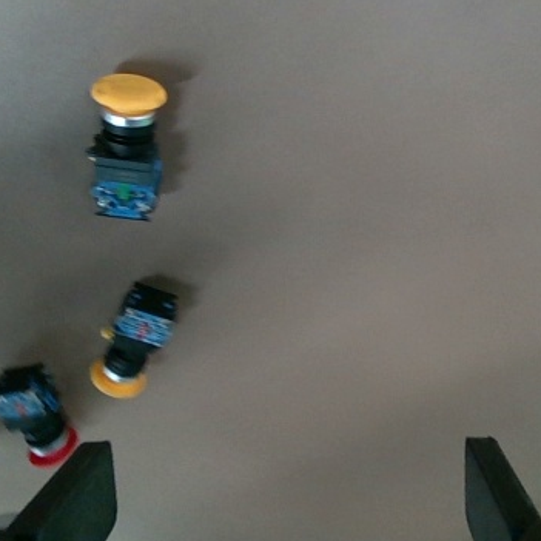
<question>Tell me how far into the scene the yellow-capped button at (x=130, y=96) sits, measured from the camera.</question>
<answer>31.7 centimetres.</answer>
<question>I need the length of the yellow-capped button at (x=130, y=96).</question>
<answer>3.9 centimetres.</answer>
